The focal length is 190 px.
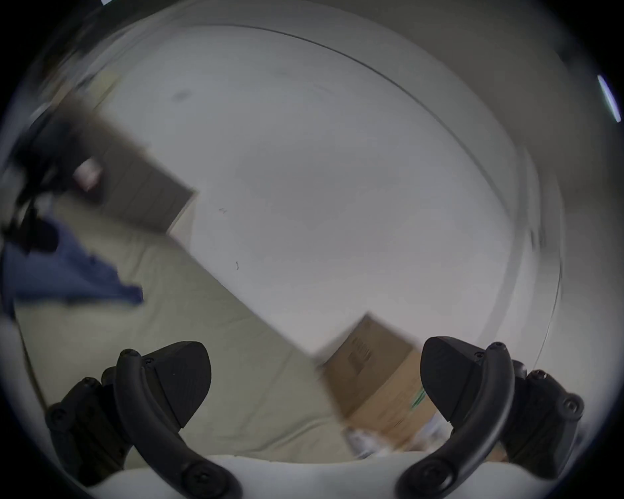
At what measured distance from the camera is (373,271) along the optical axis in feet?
4.303

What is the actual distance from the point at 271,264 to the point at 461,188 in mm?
1978

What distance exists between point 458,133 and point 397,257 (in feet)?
5.647

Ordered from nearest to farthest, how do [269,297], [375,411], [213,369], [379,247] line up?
[213,369], [375,411], [269,297], [379,247]

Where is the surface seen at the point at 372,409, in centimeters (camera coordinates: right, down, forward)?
(27.6, 73.2, 63.2)

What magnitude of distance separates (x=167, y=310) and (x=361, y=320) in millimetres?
1189

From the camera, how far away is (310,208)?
1.292 meters

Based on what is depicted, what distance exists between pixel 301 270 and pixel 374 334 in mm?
625

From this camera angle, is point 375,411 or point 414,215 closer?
point 375,411

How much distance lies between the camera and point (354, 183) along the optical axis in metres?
1.348

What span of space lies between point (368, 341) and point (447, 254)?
1068 millimetres

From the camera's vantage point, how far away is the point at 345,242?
1.305 meters

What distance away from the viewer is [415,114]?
151.6cm

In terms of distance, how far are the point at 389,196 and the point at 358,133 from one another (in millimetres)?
604

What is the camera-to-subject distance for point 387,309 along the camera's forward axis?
129.1cm

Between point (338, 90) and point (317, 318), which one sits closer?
point (317, 318)

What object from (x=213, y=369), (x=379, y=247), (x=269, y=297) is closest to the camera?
(x=213, y=369)

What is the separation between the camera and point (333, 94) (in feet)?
4.601

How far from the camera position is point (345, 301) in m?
1.272

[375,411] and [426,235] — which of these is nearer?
[375,411]

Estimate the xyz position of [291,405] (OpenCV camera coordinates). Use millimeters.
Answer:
(-79, 595, 561)

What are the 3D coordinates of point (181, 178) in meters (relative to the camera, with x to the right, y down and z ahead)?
(-1.019, -0.555, 1.186)

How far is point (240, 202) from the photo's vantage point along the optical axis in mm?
1235
